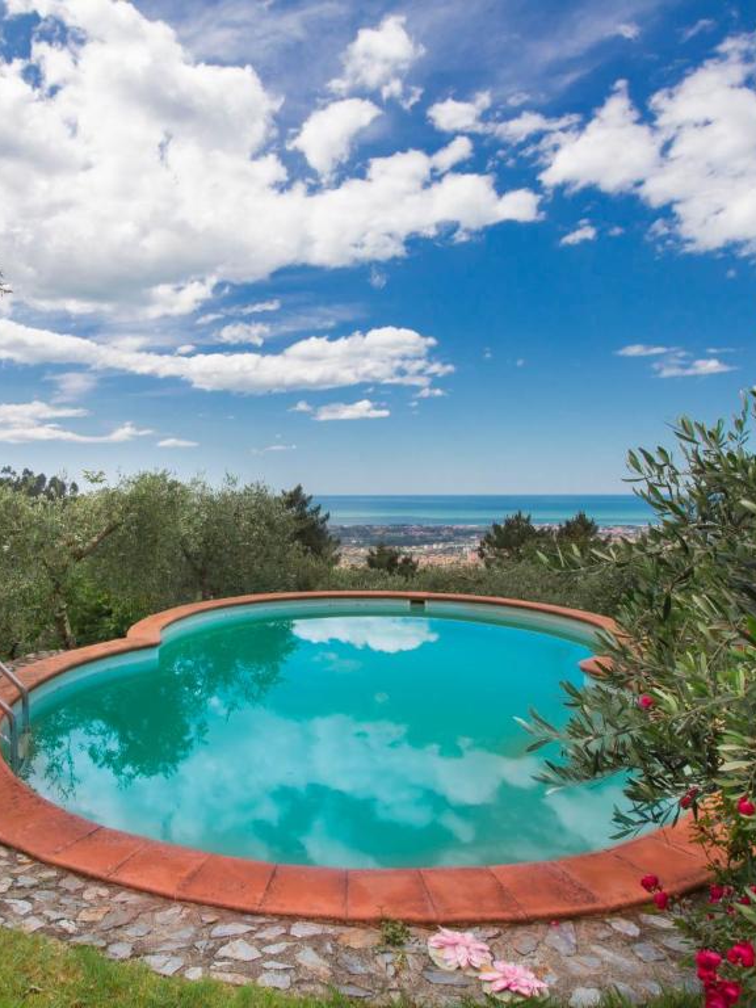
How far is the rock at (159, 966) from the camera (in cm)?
307.4
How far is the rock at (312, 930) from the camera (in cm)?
335.4
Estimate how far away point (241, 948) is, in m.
3.182
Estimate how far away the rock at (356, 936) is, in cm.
328.9
